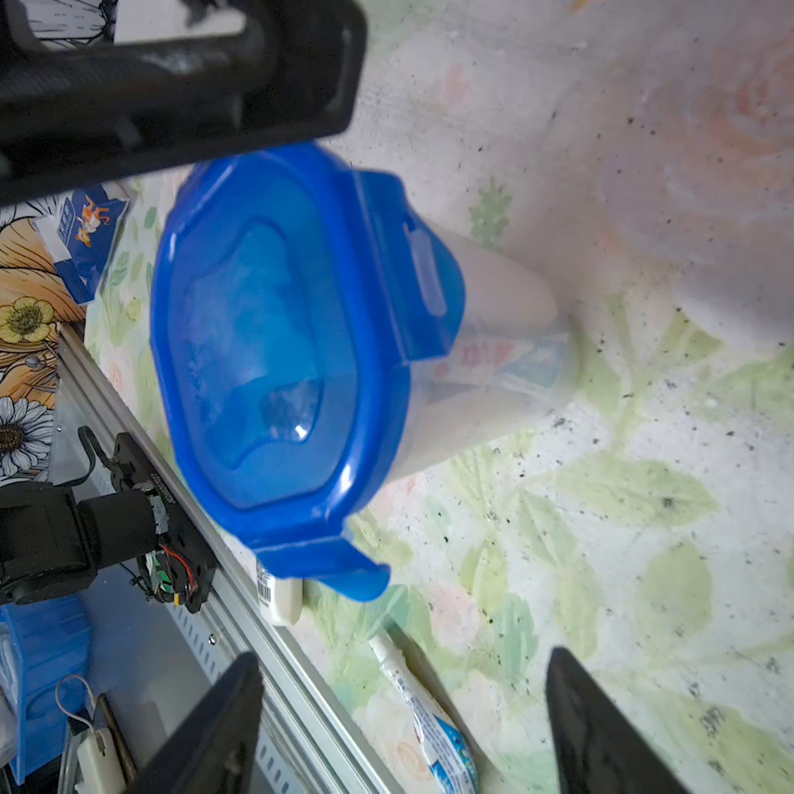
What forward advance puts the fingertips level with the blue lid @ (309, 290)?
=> about 24 millimetres
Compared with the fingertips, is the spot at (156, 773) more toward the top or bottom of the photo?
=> bottom
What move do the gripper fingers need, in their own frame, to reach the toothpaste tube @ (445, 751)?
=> right: 24 millimetres, down: 180 millimetres, forward: 82 millimetres
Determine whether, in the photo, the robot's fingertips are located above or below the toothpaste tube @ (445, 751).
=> above
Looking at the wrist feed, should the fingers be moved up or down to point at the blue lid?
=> up
